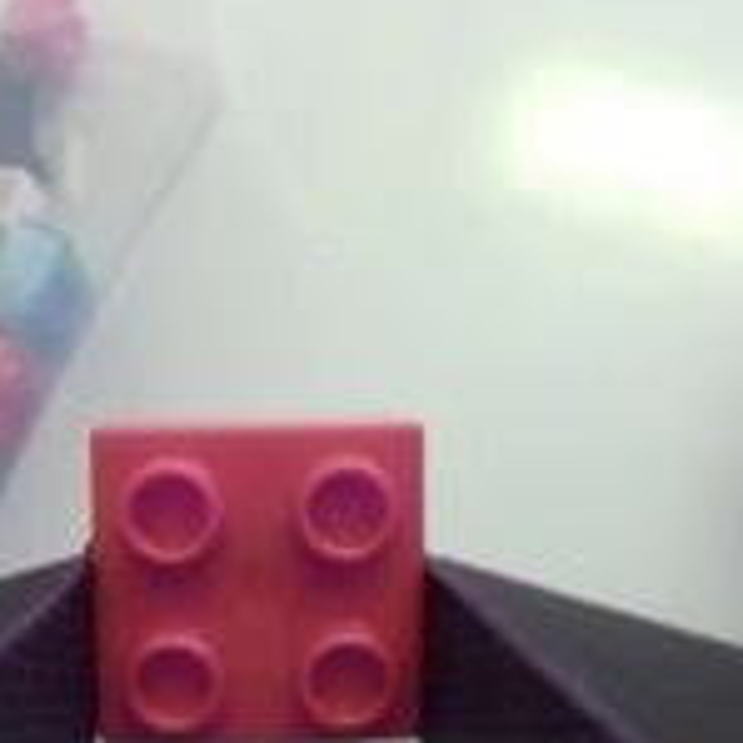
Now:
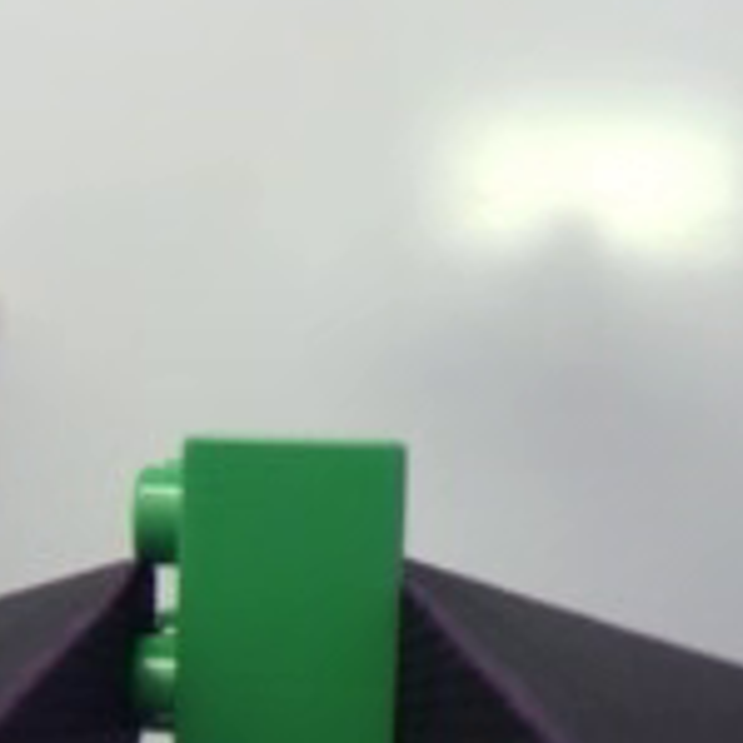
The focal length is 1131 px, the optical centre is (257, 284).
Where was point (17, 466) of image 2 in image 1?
[219, 241]
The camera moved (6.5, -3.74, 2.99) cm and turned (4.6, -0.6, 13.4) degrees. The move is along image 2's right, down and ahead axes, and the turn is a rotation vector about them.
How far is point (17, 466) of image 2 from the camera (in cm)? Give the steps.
In image 1: (219, 241)
Lens distortion: small
Corrected for the turn = (219, 241) rotated by (-4.6, 0.6, -13.4) degrees = (232, 340)
Parallax in x = 232 − 17 = 215 px
Pixels from centre = 232 − 257 = -25 px
Depth = (focal length × move right − pixels from centre × move ahead) / parallax = (1131 × 6.5 − (-25) × 2.99) / 215 = (7351.5 − (-74.75)) / 215 = 7426.25 / 215 = 34.5 cm
